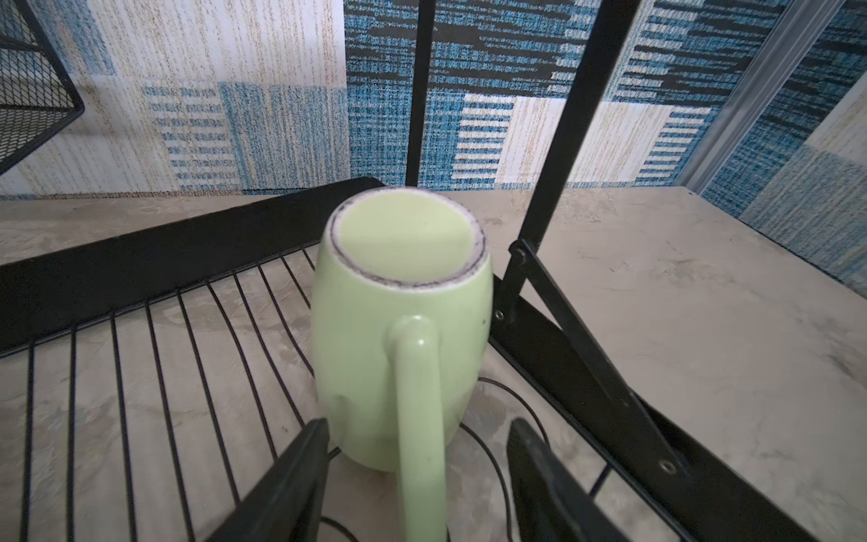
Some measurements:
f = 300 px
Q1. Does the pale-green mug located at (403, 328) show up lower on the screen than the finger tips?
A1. no

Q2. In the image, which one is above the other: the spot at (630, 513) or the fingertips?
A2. the fingertips

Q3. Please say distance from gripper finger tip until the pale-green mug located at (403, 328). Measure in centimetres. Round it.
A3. 3 centimetres

